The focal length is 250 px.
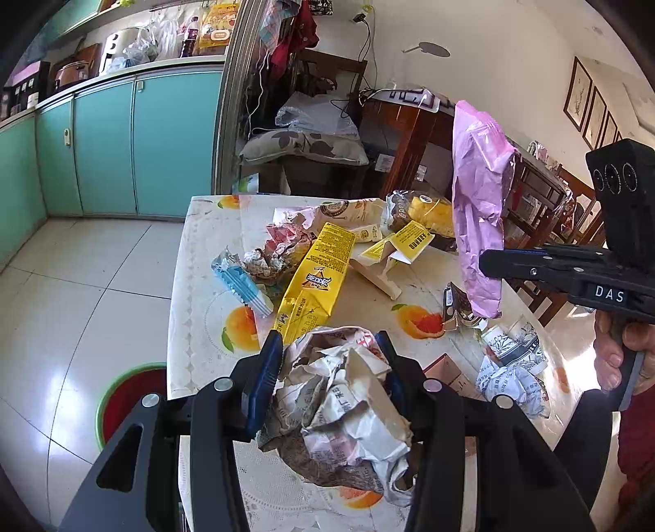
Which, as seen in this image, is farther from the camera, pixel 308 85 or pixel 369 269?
pixel 308 85

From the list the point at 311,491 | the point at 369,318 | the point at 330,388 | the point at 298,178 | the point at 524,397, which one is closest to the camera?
the point at 330,388

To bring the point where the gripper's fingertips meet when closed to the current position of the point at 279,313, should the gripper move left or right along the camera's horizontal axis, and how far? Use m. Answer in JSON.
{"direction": "left", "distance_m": 0.035}

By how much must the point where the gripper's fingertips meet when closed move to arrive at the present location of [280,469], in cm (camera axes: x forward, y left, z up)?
(0.0, 3.2, -9.6)

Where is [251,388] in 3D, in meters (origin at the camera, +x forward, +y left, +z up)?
(0.075, 0.025, -0.037)

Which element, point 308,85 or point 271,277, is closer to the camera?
point 271,277

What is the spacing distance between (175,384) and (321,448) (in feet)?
0.480

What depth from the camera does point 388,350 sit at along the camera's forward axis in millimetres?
100

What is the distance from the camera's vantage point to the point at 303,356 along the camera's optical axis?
0.347 ft

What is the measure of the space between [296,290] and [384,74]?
1525 mm

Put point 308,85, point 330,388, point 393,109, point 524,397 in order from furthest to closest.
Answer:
point 308,85, point 393,109, point 524,397, point 330,388

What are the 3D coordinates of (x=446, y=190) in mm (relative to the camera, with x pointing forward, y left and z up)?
(1622, -864, 622)

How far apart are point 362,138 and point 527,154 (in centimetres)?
98.2

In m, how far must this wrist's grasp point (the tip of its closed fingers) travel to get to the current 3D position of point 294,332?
0.063

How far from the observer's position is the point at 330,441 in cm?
7.0

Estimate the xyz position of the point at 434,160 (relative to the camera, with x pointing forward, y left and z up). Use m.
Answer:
(1.461, -0.717, 0.777)

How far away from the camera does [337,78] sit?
3.559 ft

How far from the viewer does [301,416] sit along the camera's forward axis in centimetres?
7.7

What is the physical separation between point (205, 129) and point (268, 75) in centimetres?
37.6

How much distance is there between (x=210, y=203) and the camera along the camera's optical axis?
1.185 ft

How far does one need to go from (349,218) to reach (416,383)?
29.8 centimetres

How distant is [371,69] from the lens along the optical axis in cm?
106.6

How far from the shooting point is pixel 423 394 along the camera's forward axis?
2.89 inches

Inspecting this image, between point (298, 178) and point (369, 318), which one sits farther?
point (298, 178)

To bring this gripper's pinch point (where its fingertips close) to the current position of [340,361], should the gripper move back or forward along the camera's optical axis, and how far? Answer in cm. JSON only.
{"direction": "back", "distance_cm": 4.3}

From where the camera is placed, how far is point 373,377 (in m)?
0.082

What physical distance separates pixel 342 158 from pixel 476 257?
862 mm
